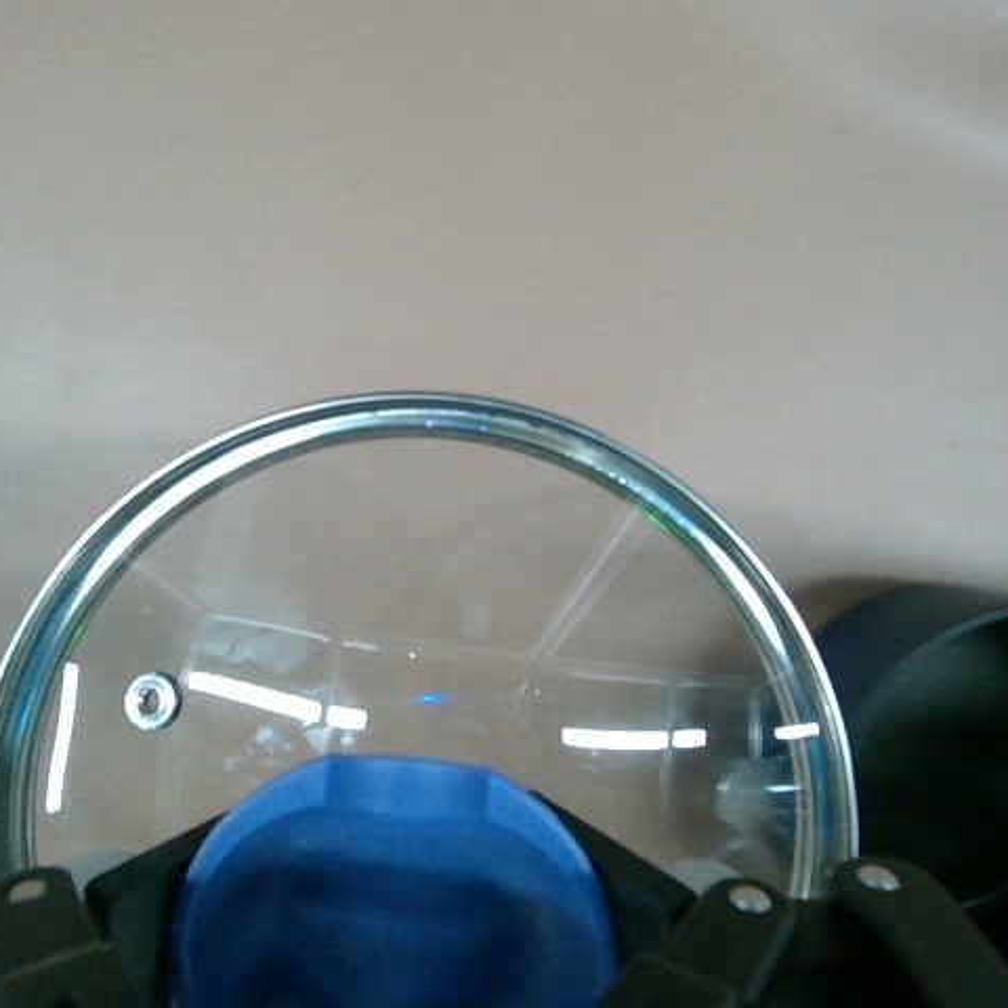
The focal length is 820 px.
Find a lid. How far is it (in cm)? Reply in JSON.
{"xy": [460, 578], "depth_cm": 35.3}
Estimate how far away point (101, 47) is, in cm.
35.4
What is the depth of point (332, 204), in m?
0.357
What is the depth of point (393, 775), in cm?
11.7
